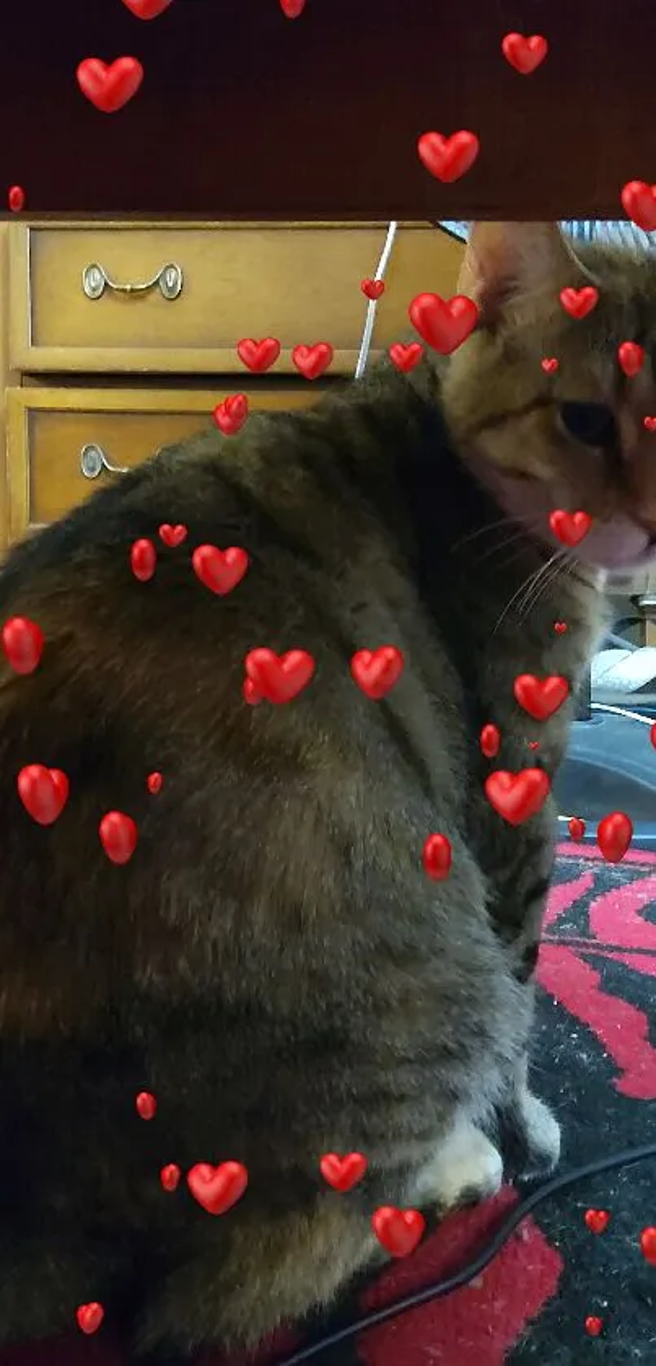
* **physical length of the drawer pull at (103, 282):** 0.1 m.
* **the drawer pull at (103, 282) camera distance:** 2.0 m.
